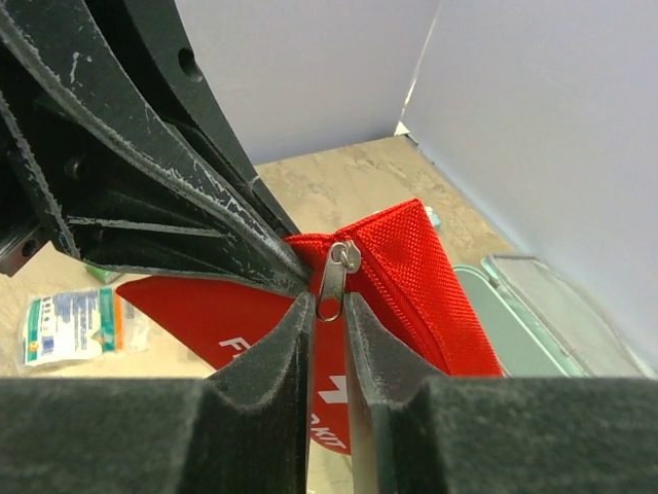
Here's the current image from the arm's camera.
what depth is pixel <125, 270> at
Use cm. Its depth is about 15.5 cm.
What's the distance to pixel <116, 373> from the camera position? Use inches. I'd estimate 18.4 in.
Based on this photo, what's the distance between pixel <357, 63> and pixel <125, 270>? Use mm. approx 661 mm
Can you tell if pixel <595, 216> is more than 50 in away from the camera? no
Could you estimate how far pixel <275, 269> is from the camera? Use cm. Roughly 14.8 cm.
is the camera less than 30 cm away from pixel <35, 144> yes
